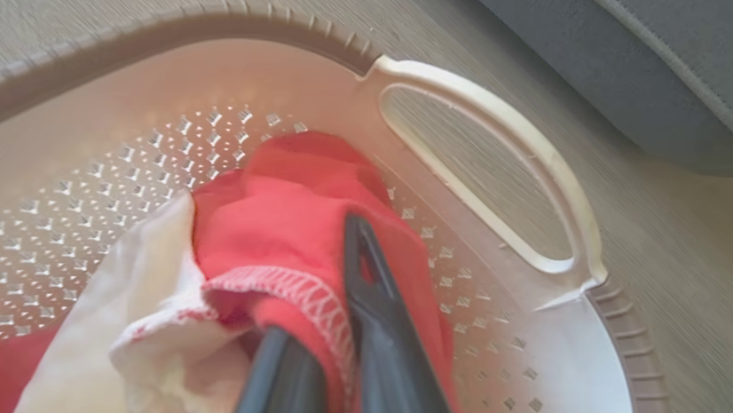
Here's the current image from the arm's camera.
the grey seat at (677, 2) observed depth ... 27.3 cm
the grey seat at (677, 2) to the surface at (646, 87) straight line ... 7.2 cm
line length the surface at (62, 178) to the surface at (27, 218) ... 1.9 cm
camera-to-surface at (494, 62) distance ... 41.7 cm
